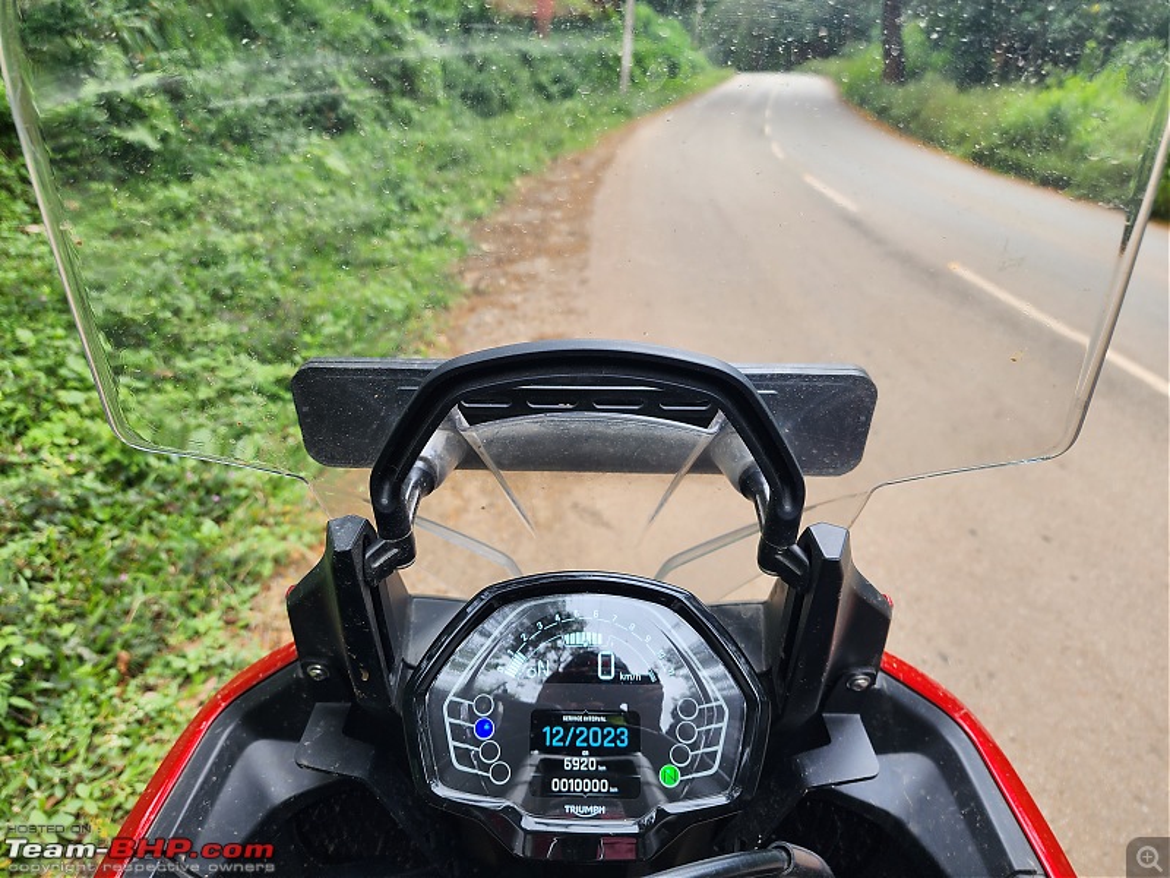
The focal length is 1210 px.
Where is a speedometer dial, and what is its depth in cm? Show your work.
Location: (585, 713)
Opposite edges: (419, 710), (746, 716)
Apparent size = sqrt((746 - 419)**2 + (716 - 710)**2) = 327 px
Actual size ~ 16.8 cm
Distance from the camera = focal length * actual size / apparent size = 1210 * 16.8 / 327 = 62.2 cm
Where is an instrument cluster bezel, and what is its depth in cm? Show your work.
Location: (566, 830)
Opposite edges: (405, 719), (765, 730)
Apparent size = sqrt((765 - 405)**2 + (730 - 719)**2) = 360 px
Actual size ~ 18.3 cm
Distance from the camera = focal length * actual size / apparent size = 1210 * 18.3 / 360 = 61.5 cm
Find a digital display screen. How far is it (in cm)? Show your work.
Location: (585, 732)
Opposite edges: (531, 732), (641, 733)
Apparent size = sqrt((641 - 531)**2 + (733 - 732)**2) = 110 px
Actual size ~ 5.6 cm
Distance from the camera = focal length * actual size / apparent size = 1210 * 5.6 / 110 = 61.6 cm
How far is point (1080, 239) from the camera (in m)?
0.647
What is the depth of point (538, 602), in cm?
64.3
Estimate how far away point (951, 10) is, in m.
0.600
